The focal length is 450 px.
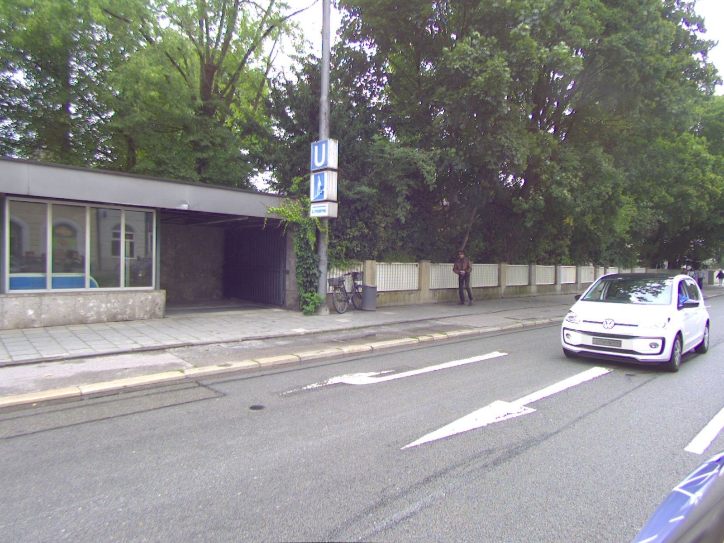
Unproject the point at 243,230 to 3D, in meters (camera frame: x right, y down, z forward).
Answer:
(-3.76, -1.25, 13.98)

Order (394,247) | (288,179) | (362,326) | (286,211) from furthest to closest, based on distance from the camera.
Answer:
(394,247), (288,179), (286,211), (362,326)

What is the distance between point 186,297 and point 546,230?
16.5m

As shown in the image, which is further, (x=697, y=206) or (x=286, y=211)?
(x=697, y=206)

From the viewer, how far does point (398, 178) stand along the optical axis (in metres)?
13.2

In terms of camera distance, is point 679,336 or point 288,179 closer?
point 679,336

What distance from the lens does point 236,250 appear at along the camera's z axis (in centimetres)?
1434

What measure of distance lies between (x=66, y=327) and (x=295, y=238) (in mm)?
5700

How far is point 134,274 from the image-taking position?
13.1 metres

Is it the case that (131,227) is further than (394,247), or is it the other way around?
(394,247)

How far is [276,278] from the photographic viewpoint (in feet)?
41.8

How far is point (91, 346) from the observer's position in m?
6.95

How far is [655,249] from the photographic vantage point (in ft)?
119

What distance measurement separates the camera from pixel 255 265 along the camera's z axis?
13.4 meters

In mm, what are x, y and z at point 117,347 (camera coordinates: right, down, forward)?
(-3952, 1184, 6993)

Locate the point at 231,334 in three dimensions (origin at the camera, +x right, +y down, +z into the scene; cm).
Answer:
(-257, 118, 862)

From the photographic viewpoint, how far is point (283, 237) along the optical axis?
40.7ft

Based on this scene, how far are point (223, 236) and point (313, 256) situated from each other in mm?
4657

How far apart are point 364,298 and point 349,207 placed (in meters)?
2.62

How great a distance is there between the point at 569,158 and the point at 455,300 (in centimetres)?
598

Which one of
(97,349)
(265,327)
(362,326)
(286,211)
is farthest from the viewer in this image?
(286,211)

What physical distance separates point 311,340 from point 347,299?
12.7ft

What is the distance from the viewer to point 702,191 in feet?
96.6
